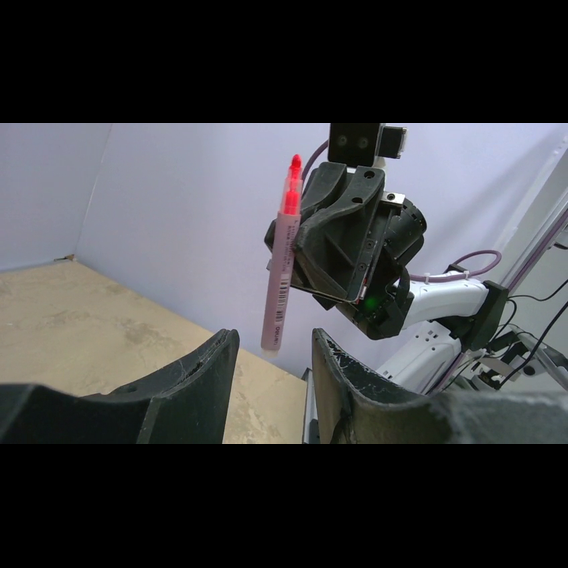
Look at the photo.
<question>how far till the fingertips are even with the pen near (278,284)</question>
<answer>0.016 m</answer>
